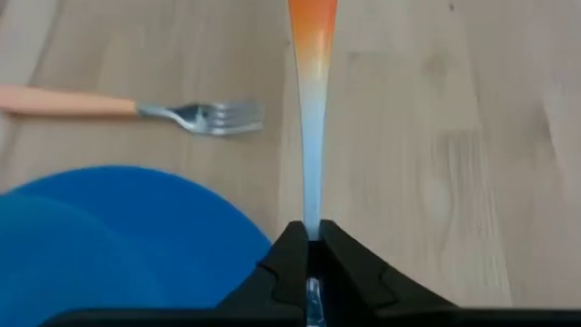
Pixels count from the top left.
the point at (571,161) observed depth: 0.242 m
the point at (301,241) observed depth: 0.088 m
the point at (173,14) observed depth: 0.285 m
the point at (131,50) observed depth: 0.271 m
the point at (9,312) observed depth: 0.174 m
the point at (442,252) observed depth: 0.217 m
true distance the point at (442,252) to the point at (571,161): 0.115 m
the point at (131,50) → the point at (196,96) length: 0.070 m
